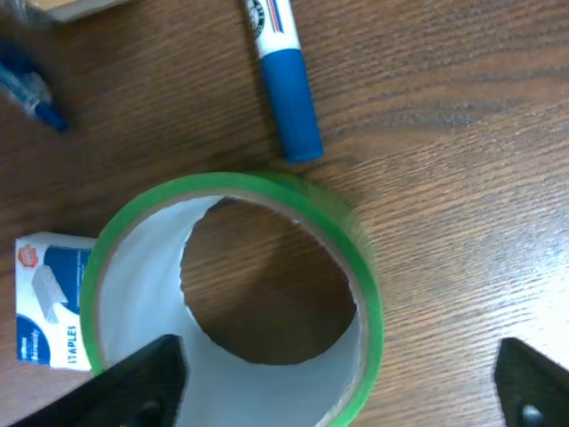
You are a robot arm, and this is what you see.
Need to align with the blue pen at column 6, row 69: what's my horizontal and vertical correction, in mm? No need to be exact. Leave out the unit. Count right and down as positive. [-129, -60]
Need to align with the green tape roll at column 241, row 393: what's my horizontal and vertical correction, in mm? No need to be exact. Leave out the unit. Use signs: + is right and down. [-38, 50]
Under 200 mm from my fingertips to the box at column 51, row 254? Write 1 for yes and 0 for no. 1
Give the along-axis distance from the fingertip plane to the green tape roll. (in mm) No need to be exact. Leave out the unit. 30
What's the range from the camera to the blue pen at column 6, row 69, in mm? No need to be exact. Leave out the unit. 147
